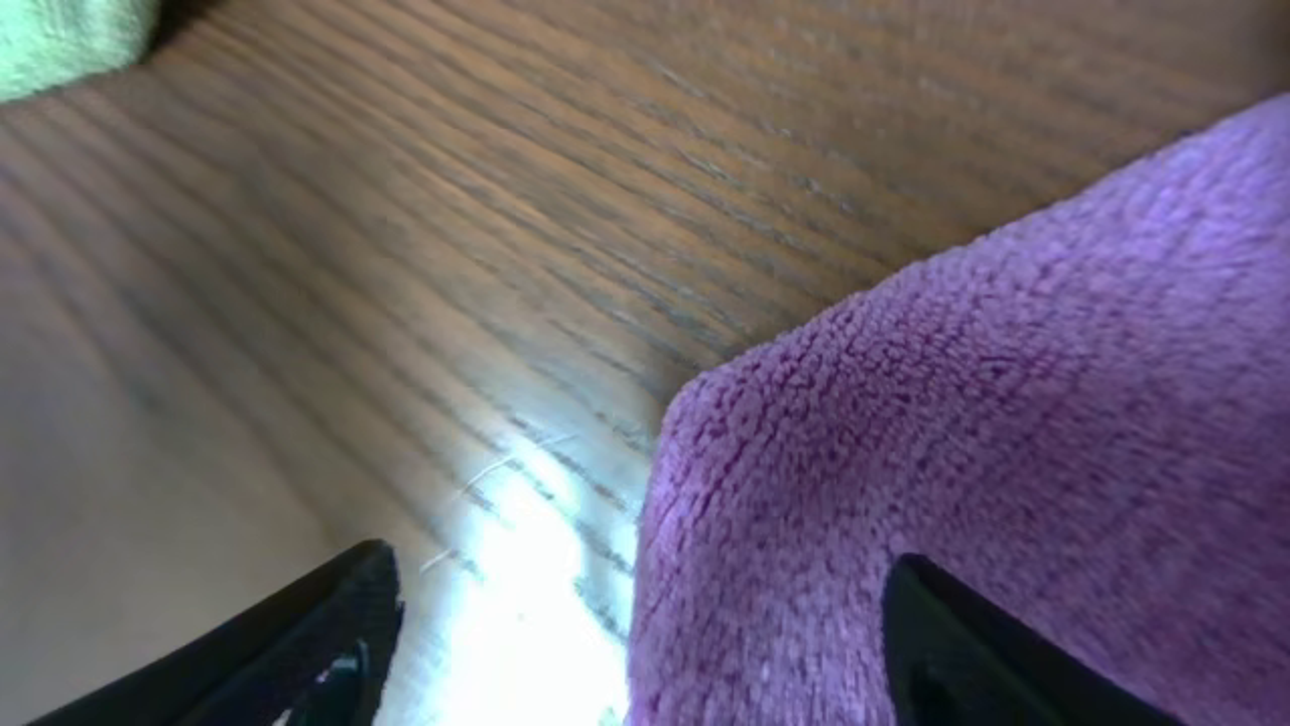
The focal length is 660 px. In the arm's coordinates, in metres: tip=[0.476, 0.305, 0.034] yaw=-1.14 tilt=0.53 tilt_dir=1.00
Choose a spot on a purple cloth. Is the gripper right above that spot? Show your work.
Purple cloth: at (1014, 420)
Spot straight below the gripper: (692, 542)
Gap right in the image ≈ 0.057 m
Gap up in the image ≈ 0.026 m
Image right, in the arm's axes = (cos(yaw), sin(yaw)) = (cos(-1.14), sin(-1.14)) = (0.418, -0.909)
Image up, in the arm's axes = (-sin(yaw), cos(yaw)) = (0.909, 0.418)
Move = gap right * image right + gap up * image up = 0.057 * (0.418, -0.909) + 0.026 * (0.909, 0.418) = (0.047, -0.041) m
Goal = tip + move = (0.476, 0.305) + (0.047, -0.041) = (0.523, 0.264) m
Length of the move = sqrt(0.047^2 + (-0.041)^2) = 0.062 m
Lined up (within 0.02 m)? 0.062 >= 0.02, so no
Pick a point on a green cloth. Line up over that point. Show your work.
Green cloth: at (69, 39)
Spot straight below the gripper: (692, 542)
Gap right in the image ≈ -0.166 m
Gap up in the image ≈ 0.119 m
Image right, in the arm's axes = (cos(yaw), sin(yaw)) = (cos(-1.14), sin(-1.14)) = (0.418, -0.909)
Image up, in the arm's axes = (-sin(yaw), cos(yaw)) = (0.909, 0.418)
Move = gap right * image right + gap up * image up = -0.166 * (0.418, -0.909) + 0.119 * (0.909, 0.418) = (0.039, 0.201) m
Goal = tip + move = (0.476, 0.305) + (0.039, 0.201) = (0.515, 0.506) m
Length of the move = sqrt(0.039^2 + 0.201^2) = 0.205 m
Lined up already (within 0.02 m)? 0.205 >= 0.02, so no
